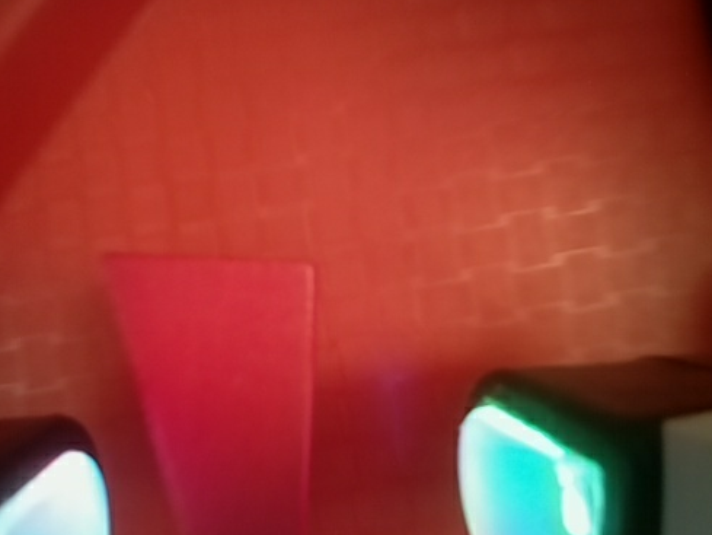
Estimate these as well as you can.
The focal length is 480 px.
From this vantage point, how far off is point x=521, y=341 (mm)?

88 millimetres

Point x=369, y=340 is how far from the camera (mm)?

86 millimetres

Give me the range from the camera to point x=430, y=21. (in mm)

92 millimetres

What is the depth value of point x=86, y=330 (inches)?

3.2 inches

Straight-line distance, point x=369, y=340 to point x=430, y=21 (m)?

0.061 metres

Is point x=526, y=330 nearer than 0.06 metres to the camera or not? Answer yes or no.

no

